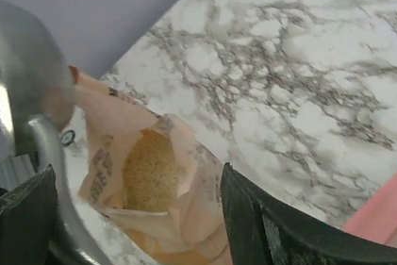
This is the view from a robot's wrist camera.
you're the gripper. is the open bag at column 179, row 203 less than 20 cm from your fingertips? yes
